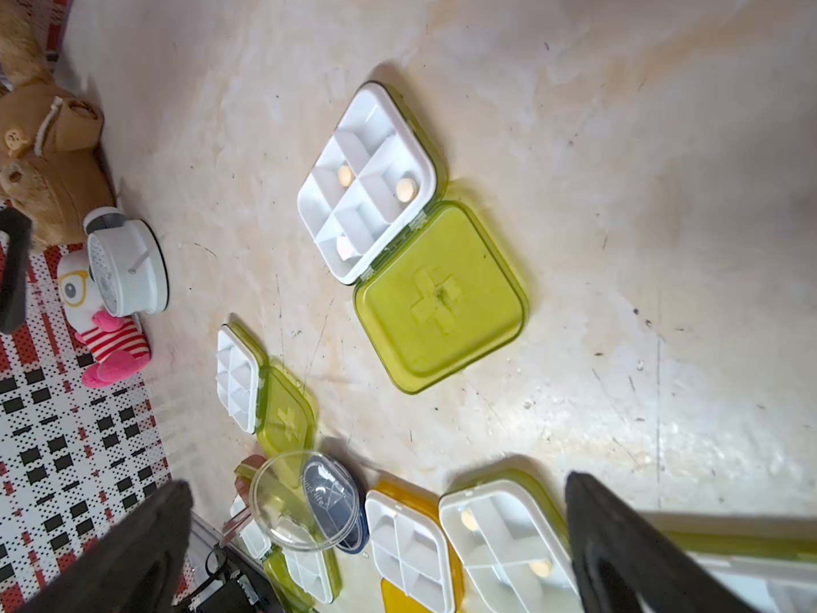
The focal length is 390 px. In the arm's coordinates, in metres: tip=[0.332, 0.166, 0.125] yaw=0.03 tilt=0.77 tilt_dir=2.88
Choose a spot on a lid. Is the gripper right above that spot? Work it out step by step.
Lid: pixel (440, 306)
Going straight down, the gripper lands at: (546, 361)
Gap right in the picture: about -0.056 m
Gap up in the picture: about 0.014 m
Picture right, in the arm's axes = (cos(yaw), sin(yaw)) = (cos(0.03), sin(0.03)) = (1.000, 0.030)
Picture up, in the arm's axes = (-sin(yaw), cos(yaw)) = (-0.030, 1.000)
Move = gap right * picture right + gap up * picture up = -0.056 * (1.000, 0.030) + 0.014 * (-0.030, 1.000) = (-0.056, 0.012) m
Target = tip + move = (0.332, 0.166) + (-0.056, 0.012) = (0.276, 0.178) m
Distance to move = sqrt((-0.056)^2 + 0.012^2) = 0.057 m
Lined up (within 0.02 m)? 0.057 >= 0.02, so no
